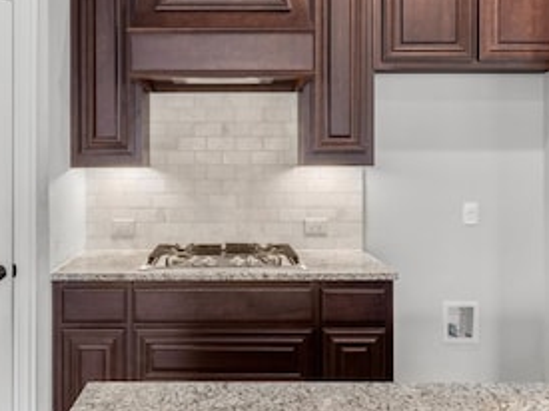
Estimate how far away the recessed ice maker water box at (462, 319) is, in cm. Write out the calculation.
Endpoints: (461, 301), (461, 342)
Real size: about 22.9 cm
Size in pixels = 342 - 301 = 41 px
Focal length: about 610 px
Distance from the camera = focal length * real size / size in pixels = 610 * 22.9 / 41 = 340.7 cm
